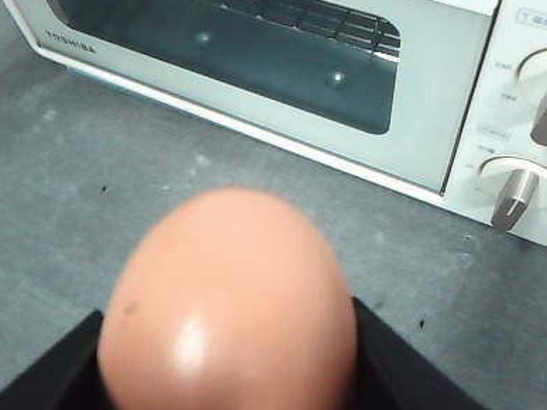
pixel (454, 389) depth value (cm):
9.2
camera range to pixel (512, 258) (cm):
37.3
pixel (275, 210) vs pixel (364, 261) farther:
pixel (364, 261)
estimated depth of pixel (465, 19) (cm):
24.0
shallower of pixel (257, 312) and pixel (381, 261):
pixel (257, 312)
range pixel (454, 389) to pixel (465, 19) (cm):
18.2
